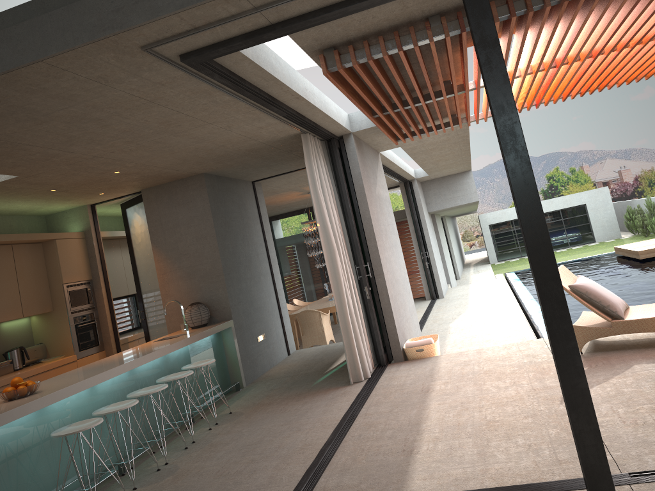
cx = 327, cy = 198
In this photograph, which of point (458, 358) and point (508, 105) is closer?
point (508, 105)

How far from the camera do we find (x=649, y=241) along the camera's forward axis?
603 inches

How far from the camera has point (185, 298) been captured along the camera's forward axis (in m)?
7.83

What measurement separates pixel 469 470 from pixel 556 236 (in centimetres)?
2933

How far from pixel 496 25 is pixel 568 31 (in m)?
0.89

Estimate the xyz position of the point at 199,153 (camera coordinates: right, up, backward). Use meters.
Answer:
(-1.50, 0.52, -6.61)

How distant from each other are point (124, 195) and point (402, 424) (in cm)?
538

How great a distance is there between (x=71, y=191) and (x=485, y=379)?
537 centimetres

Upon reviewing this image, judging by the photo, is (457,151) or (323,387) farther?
(457,151)

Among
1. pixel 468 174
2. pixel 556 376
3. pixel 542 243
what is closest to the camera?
pixel 542 243

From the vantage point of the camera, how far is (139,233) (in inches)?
336

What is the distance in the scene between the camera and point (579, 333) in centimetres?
560

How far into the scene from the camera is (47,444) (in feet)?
14.5

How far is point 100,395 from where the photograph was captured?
511 cm

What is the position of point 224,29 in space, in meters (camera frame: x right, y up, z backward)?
(-0.62, 1.02, -3.44)

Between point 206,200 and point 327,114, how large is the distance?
2576mm

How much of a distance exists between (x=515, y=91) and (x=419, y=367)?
335 cm

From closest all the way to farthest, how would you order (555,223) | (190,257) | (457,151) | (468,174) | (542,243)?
(542,243), (190,257), (457,151), (468,174), (555,223)

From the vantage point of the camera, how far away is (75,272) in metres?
7.90

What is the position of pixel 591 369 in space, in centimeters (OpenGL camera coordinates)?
(235, -153, -503)

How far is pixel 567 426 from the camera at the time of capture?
153 inches

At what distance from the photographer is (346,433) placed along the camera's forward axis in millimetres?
4749
